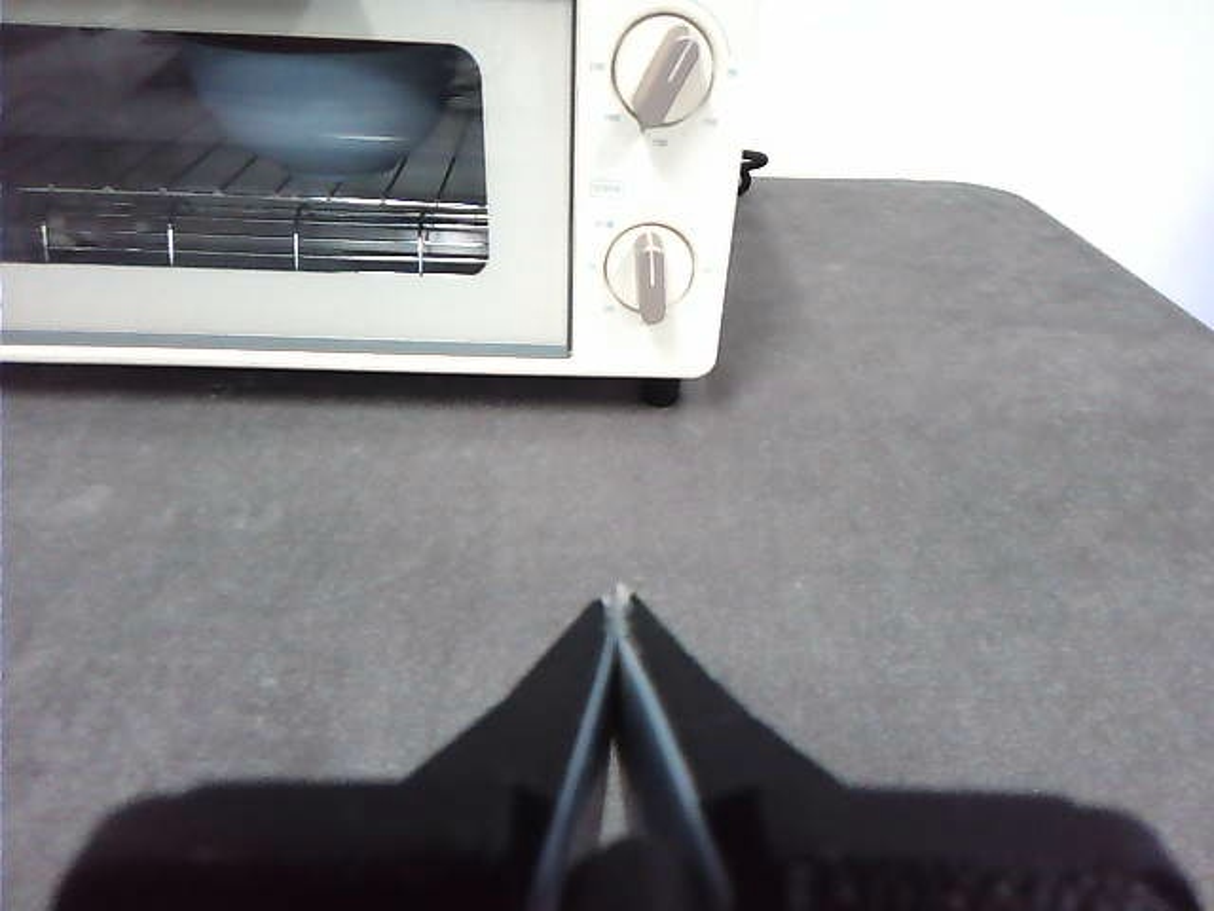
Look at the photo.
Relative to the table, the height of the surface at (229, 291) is 5.7 cm.
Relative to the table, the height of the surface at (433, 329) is 4.2 cm.
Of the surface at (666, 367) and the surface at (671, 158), the surface at (666, 367) is lower.
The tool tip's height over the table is 11.3 cm.
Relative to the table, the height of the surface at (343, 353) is 3.2 cm.
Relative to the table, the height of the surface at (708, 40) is 16.1 cm.
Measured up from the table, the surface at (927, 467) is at 0.0 cm.
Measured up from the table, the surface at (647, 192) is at 10.7 cm.
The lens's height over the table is 20.9 cm.
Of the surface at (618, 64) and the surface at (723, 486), the surface at (723, 486) is lower.
